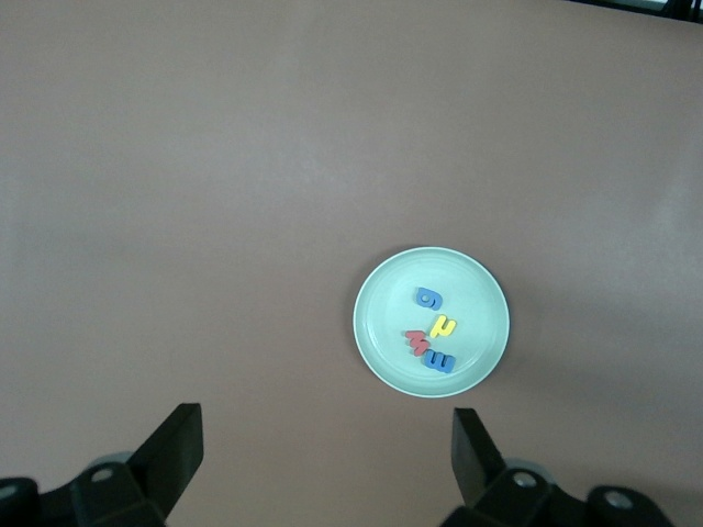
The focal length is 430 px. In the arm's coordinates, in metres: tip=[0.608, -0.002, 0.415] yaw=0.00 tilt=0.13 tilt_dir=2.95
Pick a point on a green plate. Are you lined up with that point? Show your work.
Green plate: pixel (389, 310)
Going straight down, the gripper lands at: (387, 294)
Error right in the image ≈ 0.003 m
Error up in the image ≈ -0.022 m
Image right, in the arm's axes = (cos(yaw), sin(yaw)) = (cos(0.00), sin(0.00)) = (1.000, 0.000)
Image up, in the arm's axes = (-sin(yaw), cos(yaw)) = (0.000, 1.000)
Move = error right · image right + error up · image up = 0.003 · (1.000, 0.000) + (-0.022) · (0.000, 1.000) = (0.003, -0.022) m
New position = tip + move = (0.608, -0.002) + (0.003, -0.022) = (0.611, -0.024) m
Distance to move = √(0.003² + (-0.022)²) = 0.022 m
Lined up (within 0.02 m)? 0.022 ≥ 0.02, so no
